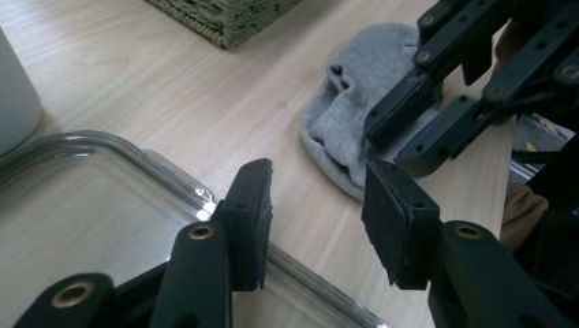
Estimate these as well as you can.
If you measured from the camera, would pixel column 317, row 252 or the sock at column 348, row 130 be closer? Pixel column 317, row 252.
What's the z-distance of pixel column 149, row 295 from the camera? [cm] Roughly 6.6 centimetres.
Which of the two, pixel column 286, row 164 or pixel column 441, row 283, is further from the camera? Pixel column 286, row 164.
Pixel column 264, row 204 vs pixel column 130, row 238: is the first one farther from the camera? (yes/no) No.
